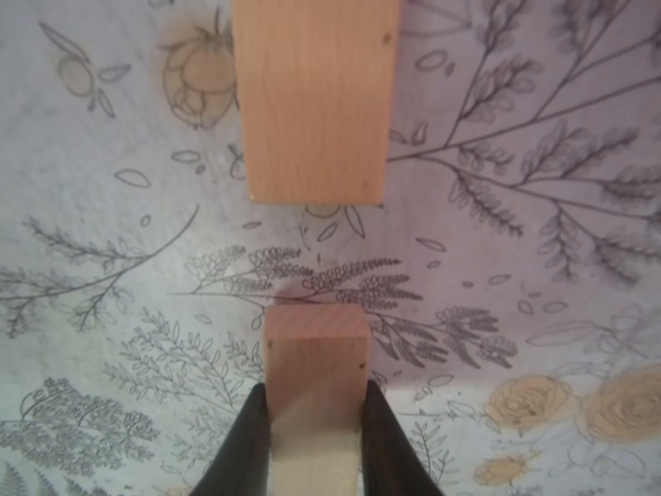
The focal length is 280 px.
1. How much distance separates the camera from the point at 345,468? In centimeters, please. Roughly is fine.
9 centimeters
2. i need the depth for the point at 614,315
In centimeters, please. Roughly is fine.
9 centimeters
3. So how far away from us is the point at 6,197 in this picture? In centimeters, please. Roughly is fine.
7 centimeters
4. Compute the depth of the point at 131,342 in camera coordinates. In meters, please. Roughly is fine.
0.09 meters
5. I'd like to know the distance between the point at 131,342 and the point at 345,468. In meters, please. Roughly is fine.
0.08 meters
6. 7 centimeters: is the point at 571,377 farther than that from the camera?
yes
